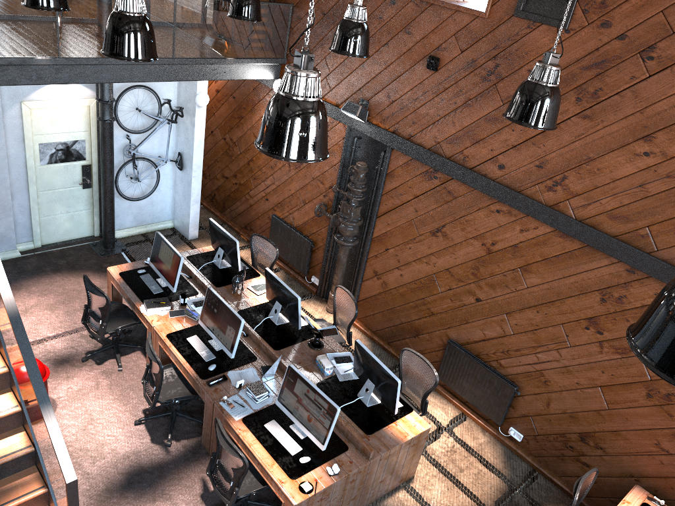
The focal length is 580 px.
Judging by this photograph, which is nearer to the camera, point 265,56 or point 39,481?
point 39,481

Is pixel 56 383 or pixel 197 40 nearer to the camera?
pixel 56 383

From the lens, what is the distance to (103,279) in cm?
847

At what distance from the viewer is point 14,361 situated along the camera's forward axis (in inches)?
185

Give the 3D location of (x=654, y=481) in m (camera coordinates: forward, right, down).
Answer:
(5.75, 3.12, 2.25)

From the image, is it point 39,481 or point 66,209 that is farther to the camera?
point 66,209

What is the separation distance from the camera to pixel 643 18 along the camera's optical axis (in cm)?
495

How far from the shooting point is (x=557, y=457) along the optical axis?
6.52 m

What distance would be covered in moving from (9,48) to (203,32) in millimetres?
2279

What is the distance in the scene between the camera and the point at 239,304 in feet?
23.8

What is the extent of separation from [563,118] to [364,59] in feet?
9.10

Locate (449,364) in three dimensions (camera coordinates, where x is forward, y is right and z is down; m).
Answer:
(7.28, 1.40, 1.38)

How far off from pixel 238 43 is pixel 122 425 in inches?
198

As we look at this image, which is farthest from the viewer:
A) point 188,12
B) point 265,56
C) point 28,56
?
point 265,56

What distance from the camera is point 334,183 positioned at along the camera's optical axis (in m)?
8.28

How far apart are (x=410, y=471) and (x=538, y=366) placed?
1802 mm

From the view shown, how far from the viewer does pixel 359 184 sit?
7.74 meters

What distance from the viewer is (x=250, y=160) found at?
31.8ft

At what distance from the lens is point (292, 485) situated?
5.06 meters

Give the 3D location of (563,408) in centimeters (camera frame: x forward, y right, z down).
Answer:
(633, 244, 169)

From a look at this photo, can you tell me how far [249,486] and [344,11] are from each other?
5689 mm

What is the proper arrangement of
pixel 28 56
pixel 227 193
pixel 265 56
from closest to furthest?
pixel 28 56, pixel 265 56, pixel 227 193

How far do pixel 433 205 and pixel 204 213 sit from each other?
5235 mm
